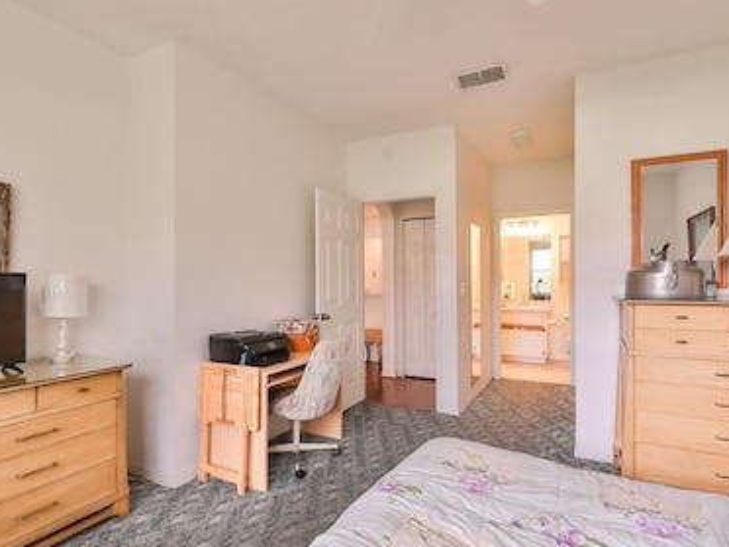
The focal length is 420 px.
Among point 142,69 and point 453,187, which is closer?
point 142,69

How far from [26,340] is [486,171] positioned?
4.60 m

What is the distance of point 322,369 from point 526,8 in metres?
2.34

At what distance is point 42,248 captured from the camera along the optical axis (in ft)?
7.84

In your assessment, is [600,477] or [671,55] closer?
[600,477]

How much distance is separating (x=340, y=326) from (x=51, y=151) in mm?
2472

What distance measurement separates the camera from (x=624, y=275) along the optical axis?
2.85 metres

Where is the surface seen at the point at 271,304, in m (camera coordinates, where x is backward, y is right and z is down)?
(-3.37, -0.74, 0.25)

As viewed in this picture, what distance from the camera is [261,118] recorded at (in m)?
3.26

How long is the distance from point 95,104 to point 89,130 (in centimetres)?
17

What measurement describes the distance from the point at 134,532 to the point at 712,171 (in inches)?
153

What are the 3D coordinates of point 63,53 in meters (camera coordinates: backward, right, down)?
(-2.50, -1.76, -1.29)

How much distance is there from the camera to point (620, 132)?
2.85 metres

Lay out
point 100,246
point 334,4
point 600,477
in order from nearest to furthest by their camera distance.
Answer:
point 600,477 → point 334,4 → point 100,246

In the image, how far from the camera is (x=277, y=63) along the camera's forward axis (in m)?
2.87

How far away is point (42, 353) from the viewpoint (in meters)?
2.38

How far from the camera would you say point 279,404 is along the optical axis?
2772mm

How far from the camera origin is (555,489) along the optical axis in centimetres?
133

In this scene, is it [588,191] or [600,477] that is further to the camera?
[588,191]

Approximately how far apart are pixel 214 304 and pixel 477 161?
10.6 ft

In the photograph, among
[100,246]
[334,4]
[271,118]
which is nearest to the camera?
[334,4]

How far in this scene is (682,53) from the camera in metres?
2.69

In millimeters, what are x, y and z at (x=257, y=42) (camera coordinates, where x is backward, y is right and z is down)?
(-2605, -655, -1417)
